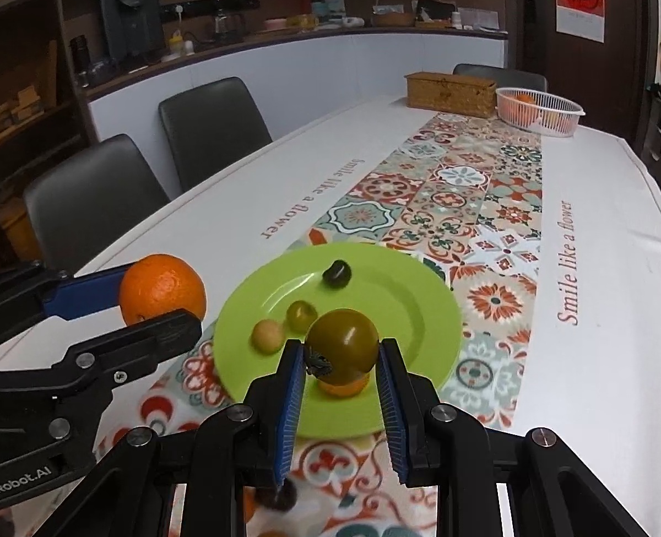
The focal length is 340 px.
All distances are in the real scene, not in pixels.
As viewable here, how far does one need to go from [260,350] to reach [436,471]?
0.792 feet

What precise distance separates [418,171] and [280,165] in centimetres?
26.6

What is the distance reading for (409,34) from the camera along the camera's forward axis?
152.4 centimetres

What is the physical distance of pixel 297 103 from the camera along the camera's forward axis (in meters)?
1.472

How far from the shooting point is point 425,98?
0.871 m

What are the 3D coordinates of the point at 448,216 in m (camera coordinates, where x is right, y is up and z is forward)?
(0.160, 0.070, 0.438)

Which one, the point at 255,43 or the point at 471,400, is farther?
the point at 255,43

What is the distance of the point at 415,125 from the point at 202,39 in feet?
4.178

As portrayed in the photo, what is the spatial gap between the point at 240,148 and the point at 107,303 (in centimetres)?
108.9

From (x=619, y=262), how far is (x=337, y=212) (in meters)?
0.405

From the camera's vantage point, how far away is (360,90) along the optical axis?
1.881 meters

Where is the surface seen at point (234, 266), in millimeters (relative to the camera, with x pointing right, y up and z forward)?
(-117, 2, 406)

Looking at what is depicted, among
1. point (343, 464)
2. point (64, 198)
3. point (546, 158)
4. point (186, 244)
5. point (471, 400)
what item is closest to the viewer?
point (343, 464)

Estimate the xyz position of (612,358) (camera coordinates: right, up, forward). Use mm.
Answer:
(269, -90, 233)

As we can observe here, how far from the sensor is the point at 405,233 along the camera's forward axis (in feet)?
1.379

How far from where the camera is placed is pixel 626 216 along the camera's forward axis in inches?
15.73

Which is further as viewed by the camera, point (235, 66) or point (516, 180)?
point (235, 66)

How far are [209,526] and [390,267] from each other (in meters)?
0.318

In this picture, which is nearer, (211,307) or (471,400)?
(471,400)

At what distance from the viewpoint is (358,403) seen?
9.40 inches

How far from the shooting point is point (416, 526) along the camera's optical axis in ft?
0.560

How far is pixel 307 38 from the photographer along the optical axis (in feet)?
4.588

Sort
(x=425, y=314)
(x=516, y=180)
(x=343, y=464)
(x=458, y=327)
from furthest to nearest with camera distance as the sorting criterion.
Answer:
(x=516, y=180) > (x=425, y=314) > (x=458, y=327) > (x=343, y=464)
